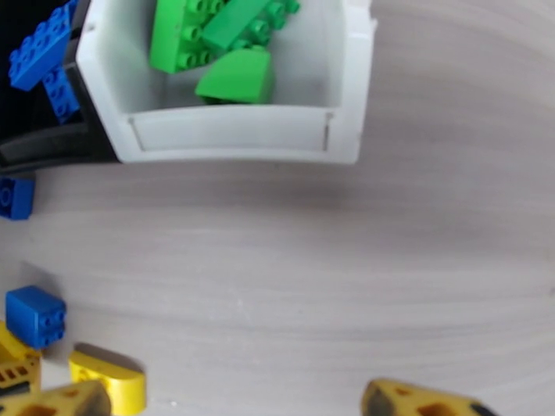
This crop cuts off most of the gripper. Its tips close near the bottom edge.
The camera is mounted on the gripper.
end effector approach offset of the small green studded plastic brick at (245,23)	11.6 centimeters
the small green studded plastic brick at (245,23) vertical offset from gripper line, gripper frame	Up 11.8 centimeters
end effector lateral offset to the blue brick at (34,314)	Left 14.2 centimeters
the blue brick at (34,314) offset from fingertips along pointing direction	8.3 centimeters
